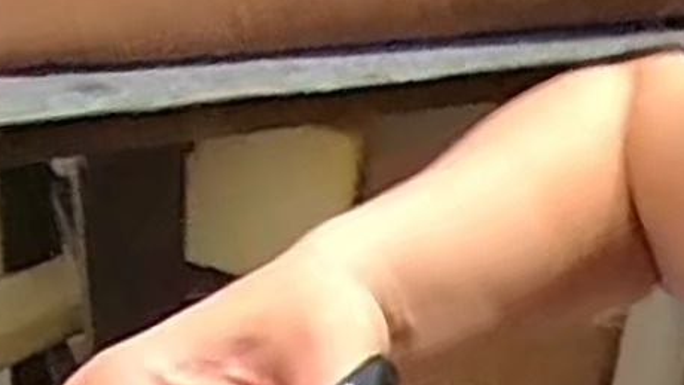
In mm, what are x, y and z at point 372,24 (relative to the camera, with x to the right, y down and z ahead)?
(27, -149, 1044)

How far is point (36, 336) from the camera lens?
154.3cm

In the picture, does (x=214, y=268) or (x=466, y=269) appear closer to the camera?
(x=466, y=269)

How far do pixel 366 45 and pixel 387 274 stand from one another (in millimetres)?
694

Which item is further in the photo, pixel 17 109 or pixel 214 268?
pixel 214 268

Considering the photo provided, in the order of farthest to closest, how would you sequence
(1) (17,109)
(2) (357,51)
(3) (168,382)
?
1. (2) (357,51)
2. (1) (17,109)
3. (3) (168,382)

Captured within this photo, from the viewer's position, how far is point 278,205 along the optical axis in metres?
1.26

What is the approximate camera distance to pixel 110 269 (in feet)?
4.02

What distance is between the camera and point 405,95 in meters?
1.03

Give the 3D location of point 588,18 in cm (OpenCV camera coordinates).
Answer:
(23.2, -16.4, 111.5)

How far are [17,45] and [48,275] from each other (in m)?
0.62

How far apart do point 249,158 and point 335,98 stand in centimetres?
19.4

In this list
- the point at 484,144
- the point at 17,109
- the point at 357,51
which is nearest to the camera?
the point at 484,144

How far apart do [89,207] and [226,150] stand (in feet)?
0.46

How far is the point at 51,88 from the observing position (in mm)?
918

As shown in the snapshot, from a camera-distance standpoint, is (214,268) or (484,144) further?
(214,268)

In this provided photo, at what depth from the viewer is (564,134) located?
44.8 centimetres

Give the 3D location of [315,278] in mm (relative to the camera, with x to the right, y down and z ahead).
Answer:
(-7, 24, 330)

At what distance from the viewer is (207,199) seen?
119.9cm

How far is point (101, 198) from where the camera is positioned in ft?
3.70

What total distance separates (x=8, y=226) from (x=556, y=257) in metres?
1.34

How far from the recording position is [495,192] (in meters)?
0.41

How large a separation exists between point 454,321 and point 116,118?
57.4cm
